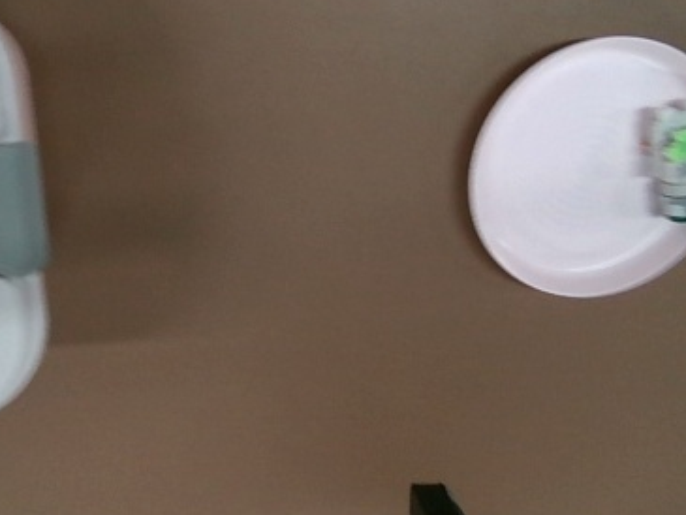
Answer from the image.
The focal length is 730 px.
**Question:** How far does the camera sit from the spot at (x=318, y=175)?
a: 13 inches
b: 20 inches
**Answer:** b

**Question:** what depth is the pink plate seen at (x=581, y=185) at
a: 76 inches
b: 21 inches
c: 40 inches
**Answer:** b

**Question:** Find the distance between the spot at (x=660, y=121) and the camera.
a: 14 inches
b: 21 inches
**Answer:** b

**Question:** How far away does the spot at (x=515, y=164) sit from the point where this was shot?
a: 35 inches
b: 21 inches
**Answer:** b

**Question:** closest to cam between the spot at (x=19, y=440) and the spot at (x=177, y=68)?
a: the spot at (x=19, y=440)
b: the spot at (x=177, y=68)
**Answer:** b

